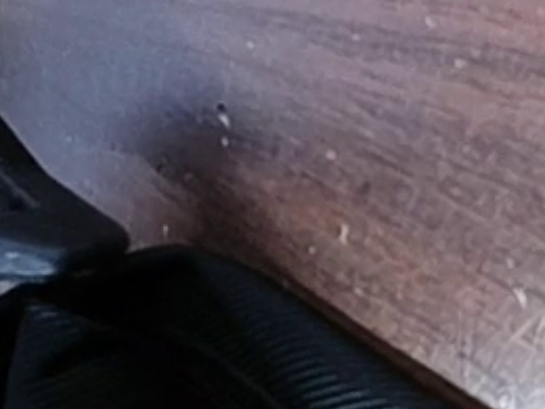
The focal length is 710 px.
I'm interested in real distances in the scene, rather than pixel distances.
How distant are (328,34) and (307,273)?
31mm

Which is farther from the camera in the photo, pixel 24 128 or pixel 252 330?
pixel 24 128

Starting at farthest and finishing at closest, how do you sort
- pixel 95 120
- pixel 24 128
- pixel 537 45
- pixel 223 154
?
pixel 24 128 > pixel 95 120 > pixel 223 154 > pixel 537 45

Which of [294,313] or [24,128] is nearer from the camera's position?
[294,313]

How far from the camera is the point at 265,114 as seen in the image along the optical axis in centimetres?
10.1

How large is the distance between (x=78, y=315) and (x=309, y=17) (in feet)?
0.185

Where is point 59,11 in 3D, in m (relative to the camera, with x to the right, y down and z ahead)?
(-0.054, -0.049, 0.172)

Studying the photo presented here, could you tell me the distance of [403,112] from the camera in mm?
80

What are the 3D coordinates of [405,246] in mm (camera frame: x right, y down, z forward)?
(15, 5, 80)

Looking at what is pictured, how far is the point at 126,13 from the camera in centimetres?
13.8

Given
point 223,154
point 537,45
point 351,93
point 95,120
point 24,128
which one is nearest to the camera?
point 537,45

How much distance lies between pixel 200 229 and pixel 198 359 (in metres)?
0.023

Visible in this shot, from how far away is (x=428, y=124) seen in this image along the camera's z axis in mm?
77

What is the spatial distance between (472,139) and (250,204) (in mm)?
40

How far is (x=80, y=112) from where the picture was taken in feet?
0.516

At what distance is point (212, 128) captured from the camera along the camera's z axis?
11.2 cm

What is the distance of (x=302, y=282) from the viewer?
0.094 meters

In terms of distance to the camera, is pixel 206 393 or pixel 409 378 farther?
pixel 206 393

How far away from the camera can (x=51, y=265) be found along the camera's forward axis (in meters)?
0.086

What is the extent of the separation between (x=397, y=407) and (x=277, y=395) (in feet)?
0.061

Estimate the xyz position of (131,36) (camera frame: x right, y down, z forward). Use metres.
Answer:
(-0.028, -0.033, 0.137)

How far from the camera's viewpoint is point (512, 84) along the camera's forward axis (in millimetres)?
68

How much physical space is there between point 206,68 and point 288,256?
36mm
